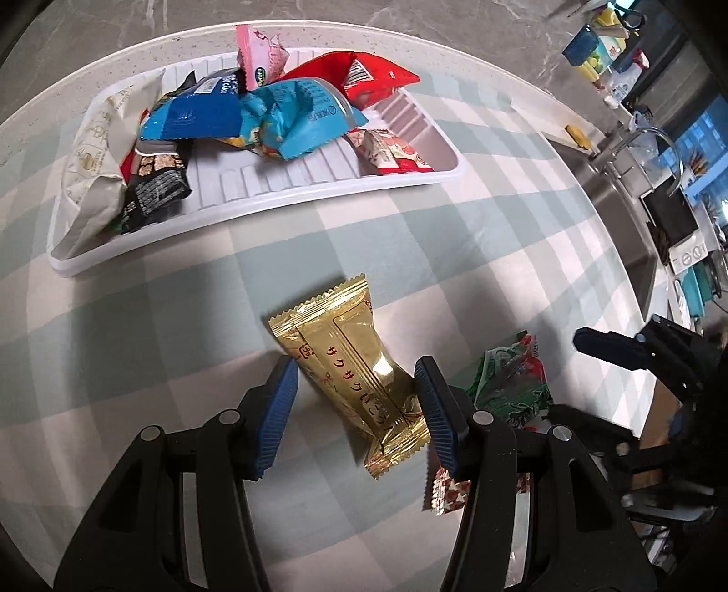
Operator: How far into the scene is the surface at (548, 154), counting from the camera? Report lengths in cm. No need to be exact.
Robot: It's about 39cm away.
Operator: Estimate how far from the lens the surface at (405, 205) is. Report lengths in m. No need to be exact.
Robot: Around 0.21m.
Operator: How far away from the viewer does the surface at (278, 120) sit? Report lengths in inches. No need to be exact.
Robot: I'd say 6in.
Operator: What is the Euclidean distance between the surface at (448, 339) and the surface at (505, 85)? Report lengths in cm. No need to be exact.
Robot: It's about 56cm.
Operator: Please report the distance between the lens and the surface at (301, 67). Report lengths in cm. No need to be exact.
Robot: The surface at (301, 67) sits about 19cm away.
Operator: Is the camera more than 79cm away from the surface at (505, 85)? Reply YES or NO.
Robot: NO
